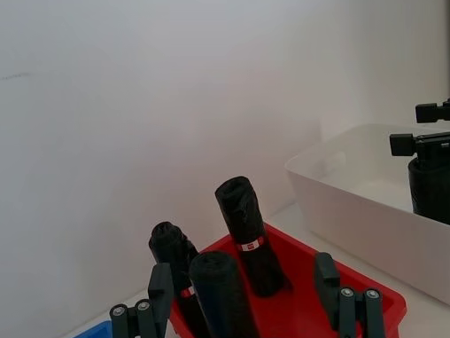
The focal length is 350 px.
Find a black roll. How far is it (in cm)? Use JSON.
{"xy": [215, 277], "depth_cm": 27.2}
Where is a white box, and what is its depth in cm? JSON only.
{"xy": [446, 262], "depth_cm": 34.2}
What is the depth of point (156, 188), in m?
0.520
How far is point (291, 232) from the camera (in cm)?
57.7
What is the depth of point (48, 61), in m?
0.425
